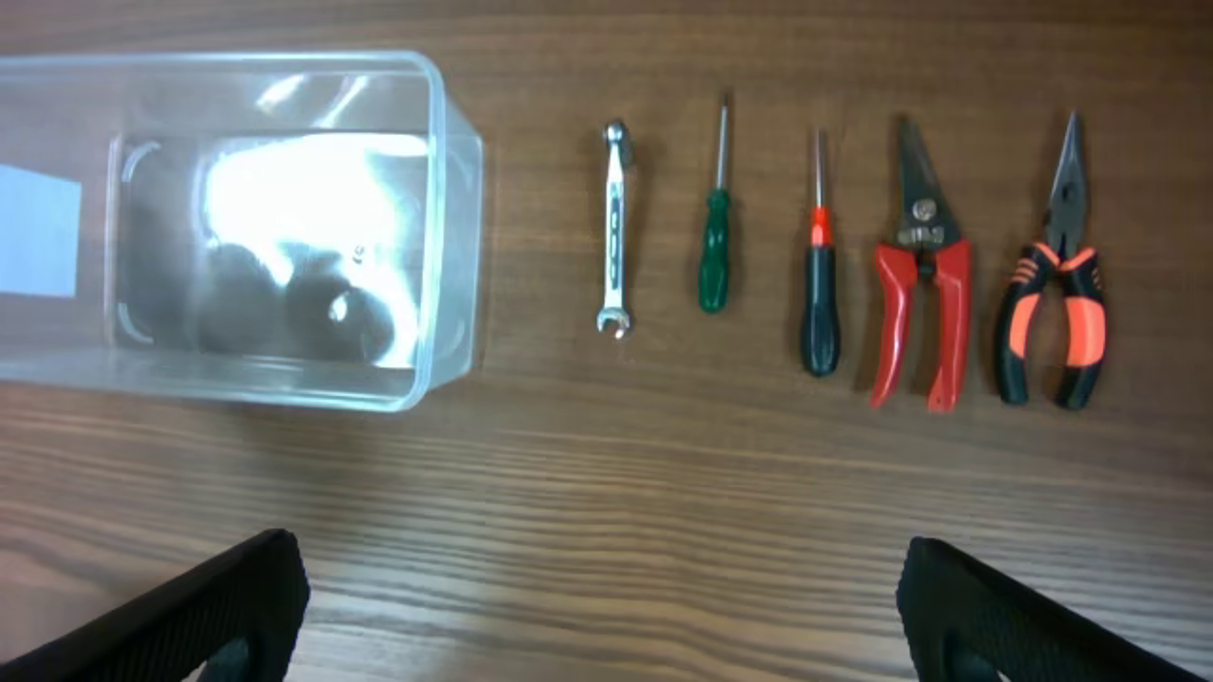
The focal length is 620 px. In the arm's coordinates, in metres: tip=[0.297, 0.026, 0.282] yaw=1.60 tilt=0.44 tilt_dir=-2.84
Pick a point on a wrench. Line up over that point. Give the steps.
Wrench: at (613, 313)
Where the gripper would land: (663, 390)
Gap right in the image ≈ -0.031 m
Gap up in the image ≈ 0.049 m
Image right, in the arm's axes = (cos(yaw), sin(yaw)) = (cos(1.60), sin(1.60)) = (-0.029, 1.000)
Image up, in the arm's axes = (-sin(yaw), cos(yaw)) = (-1.000, -0.029)
Move = gap right × image right + gap up × image up = -0.031 × (-0.029, 1.000) + 0.049 × (-1.000, -0.029) = (-0.048, -0.032) m
Goal = tip + move = (0.297, 0.026) + (-0.048, -0.032) = (0.249, -0.006) m
Distance to move = √((-0.048)² + (-0.032)²) = 0.058 m
Lined up before moving (within 0.02 m)? 0.058 ≥ 0.02, so no
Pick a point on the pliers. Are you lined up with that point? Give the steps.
Pliers: at (933, 249)
Where the gripper would land: (663, 390)
Gap right in the image ≈ 0.156 m
Gap up in the image ≈ 0.084 m
Image right, in the arm's axes = (cos(yaw), sin(yaw)) = (cos(1.60), sin(1.60)) = (-0.029, 1.000)
Image up, in the arm's axes = (-sin(yaw), cos(yaw)) = (-1.000, -0.029)
Move = gap right × image right + gap up × image up = 0.156 × (-0.029, 1.000) + 0.084 × (-1.000, -0.029) = (-0.089, 0.154) m
Goal = tip + move = (0.297, 0.026) + (-0.089, 0.154) = (0.208, 0.180) m
Distance to move = √((-0.089)² + 0.154²) = 0.178 m
Lined up (within 0.02 m)? 0.178 ≥ 0.02, so no
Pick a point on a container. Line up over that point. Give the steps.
Container: at (241, 188)
Where the gripper would land: (663, 390)
Gap right in the image ≈ -0.299 m
Gap up in the image ≈ 0.139 m
Image right, in the arm's axes = (cos(yaw), sin(yaw)) = (cos(1.60), sin(1.60)) = (-0.029, 1.000)
Image up, in the arm's axes = (-sin(yaw), cos(yaw)) = (-1.000, -0.029)
Move = gap right × image right + gap up × image up = -0.299 × (-0.029, 1.000) + 0.139 × (-1.000, -0.029) = (-0.130, -0.303) m
Goal = tip + move = (0.297, 0.026) + (-0.130, -0.303) = (0.167, -0.277) m
Distance to move = √((-0.130)² + (-0.303)²) = 0.330 m
Lined up before moving (within 0.02 m)? 0.330 ≥ 0.02, so no
